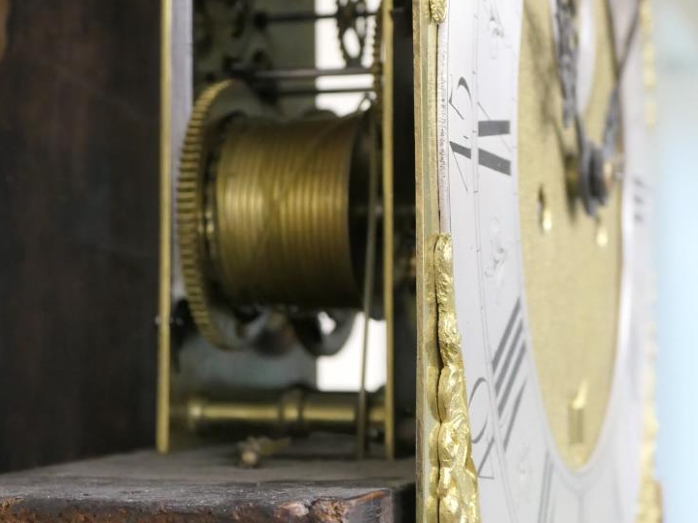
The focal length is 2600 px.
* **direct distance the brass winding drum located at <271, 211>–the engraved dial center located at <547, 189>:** 7 cm
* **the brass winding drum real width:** 5 cm
